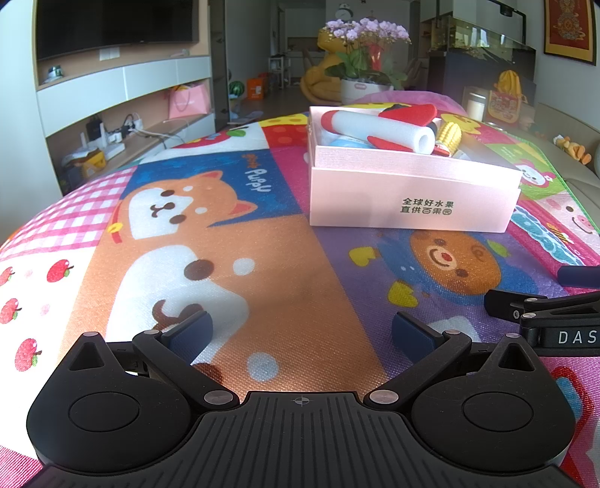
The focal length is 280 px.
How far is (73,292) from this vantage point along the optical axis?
0.524 ft

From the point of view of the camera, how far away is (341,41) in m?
0.98

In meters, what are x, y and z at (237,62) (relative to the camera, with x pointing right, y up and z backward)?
(-0.887, 2.546, -3.181)

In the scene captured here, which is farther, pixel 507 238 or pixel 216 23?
pixel 216 23

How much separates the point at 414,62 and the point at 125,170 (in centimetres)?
432.8

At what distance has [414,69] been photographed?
3.12m

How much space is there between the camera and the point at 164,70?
130.8 centimetres

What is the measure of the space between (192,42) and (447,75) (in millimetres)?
2014

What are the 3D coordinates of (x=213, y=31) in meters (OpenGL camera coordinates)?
(-0.767, 1.889, -1.822)

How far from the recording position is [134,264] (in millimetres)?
188

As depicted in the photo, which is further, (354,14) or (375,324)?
(354,14)

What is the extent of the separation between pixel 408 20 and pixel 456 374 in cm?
580.2

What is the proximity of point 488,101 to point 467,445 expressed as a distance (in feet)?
7.37

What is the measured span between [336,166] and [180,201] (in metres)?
0.17

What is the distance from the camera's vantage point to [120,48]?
102.0 cm

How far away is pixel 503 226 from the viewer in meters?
0.22

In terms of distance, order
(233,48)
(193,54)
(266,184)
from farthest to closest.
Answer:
(233,48) > (193,54) > (266,184)

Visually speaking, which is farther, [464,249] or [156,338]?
[464,249]

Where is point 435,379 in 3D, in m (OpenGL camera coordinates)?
(0.037, -0.037, -0.066)

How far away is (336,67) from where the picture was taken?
1.10 meters

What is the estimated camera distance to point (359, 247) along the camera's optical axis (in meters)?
0.20

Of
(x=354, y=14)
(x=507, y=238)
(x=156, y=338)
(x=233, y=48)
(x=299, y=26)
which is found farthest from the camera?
(x=299, y=26)

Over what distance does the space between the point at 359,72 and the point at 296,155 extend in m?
1.01
